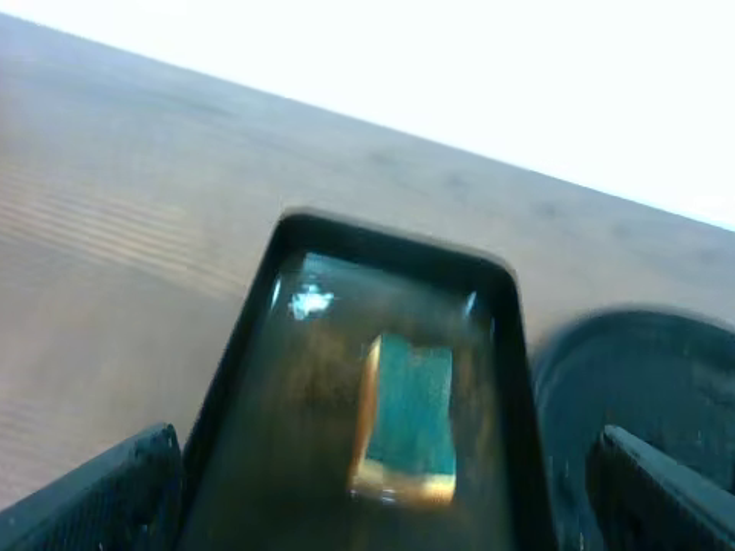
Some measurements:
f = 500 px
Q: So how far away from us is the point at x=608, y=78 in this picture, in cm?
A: The camera is 54.1 cm from the point at x=608, y=78.
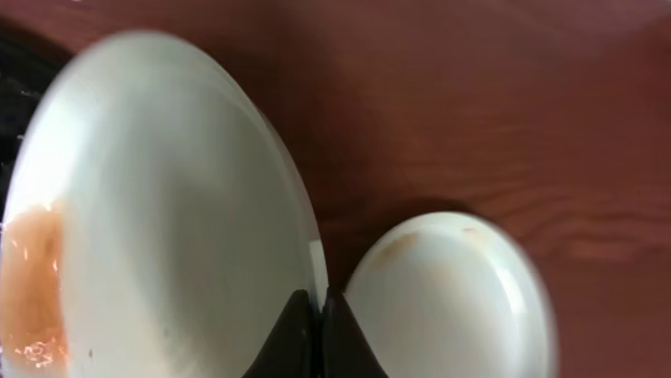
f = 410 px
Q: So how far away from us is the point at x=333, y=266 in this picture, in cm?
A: The camera is 28.3 cm from the point at x=333, y=266.
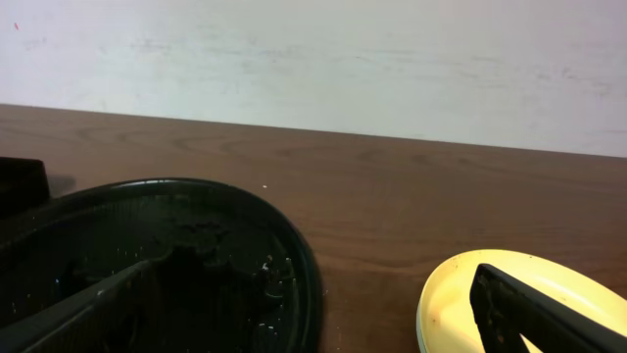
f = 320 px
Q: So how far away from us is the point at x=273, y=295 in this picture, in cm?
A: The camera is 28.5 cm from the point at x=273, y=295.
